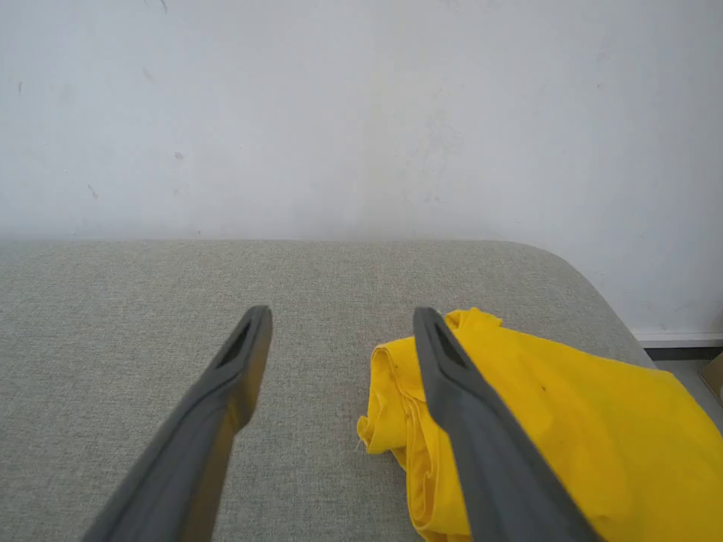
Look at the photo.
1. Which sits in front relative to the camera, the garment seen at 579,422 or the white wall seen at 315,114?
garment
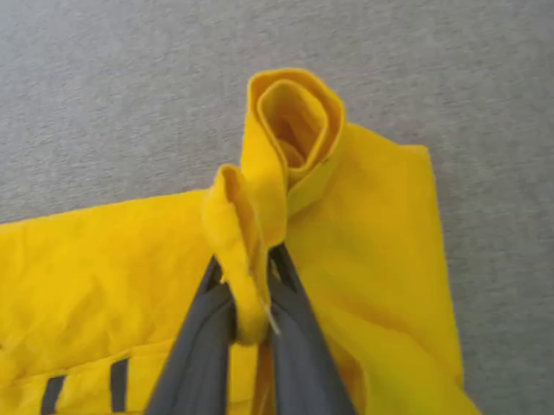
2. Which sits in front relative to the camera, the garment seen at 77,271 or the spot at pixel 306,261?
spot at pixel 306,261
